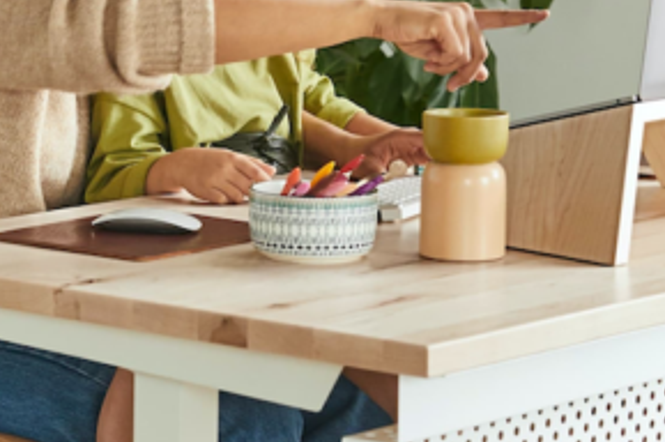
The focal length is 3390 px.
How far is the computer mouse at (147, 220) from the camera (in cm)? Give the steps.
Edge pixels: (92, 220), (202, 225)
Physical size ~ 10.6 cm
Size in pixels = sqrt((202 - 92)**2 + (225 - 220)**2) = 110 px
Depth = focal length * physical size / size in pixels = 3390 * 10.6 / 110 = 326.7 cm
